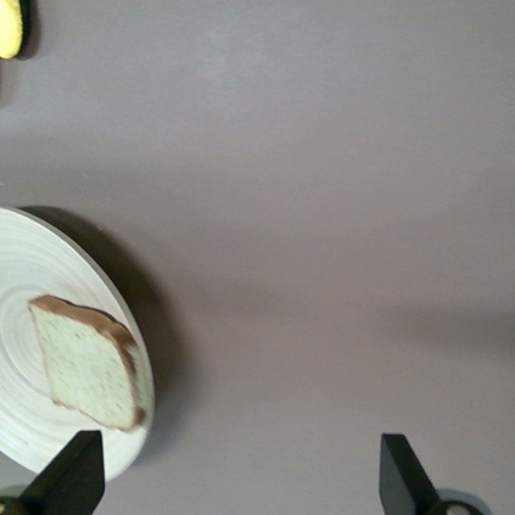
### Which sideways move, left or right, lines the gripper up with the bread at x=94, y=362?
left

### Is a 6 in forward movement of the gripper going to overshoot the bread at x=94, y=362 with the fingertips? Yes or no?
no

